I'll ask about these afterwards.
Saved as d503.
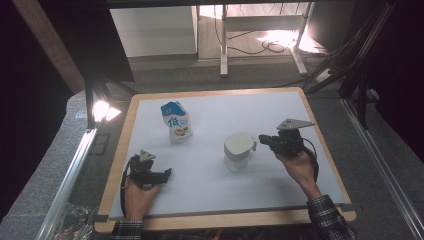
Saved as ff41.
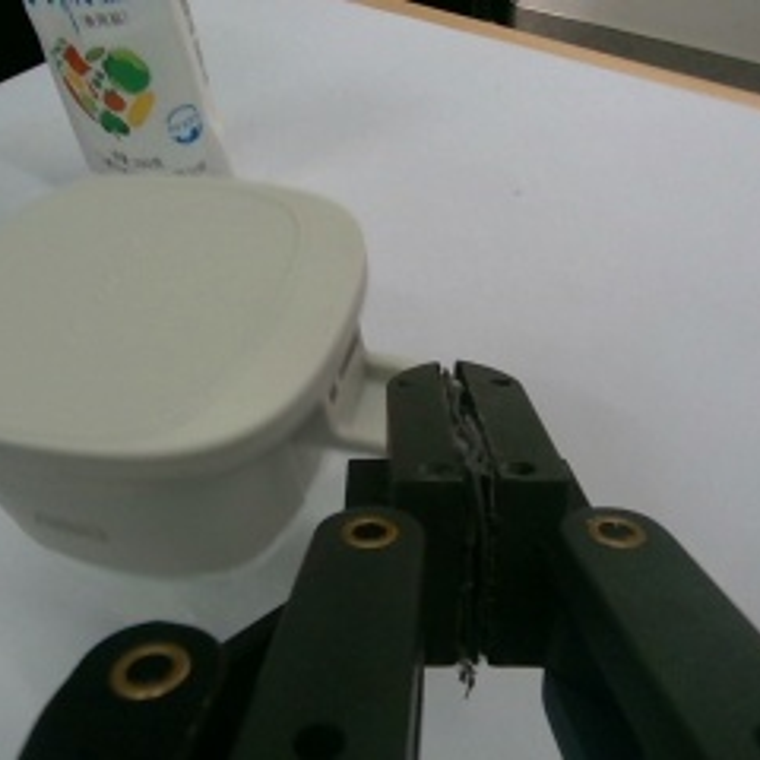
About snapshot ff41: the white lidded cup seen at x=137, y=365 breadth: 92 mm
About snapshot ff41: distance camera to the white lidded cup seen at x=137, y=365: 125 mm
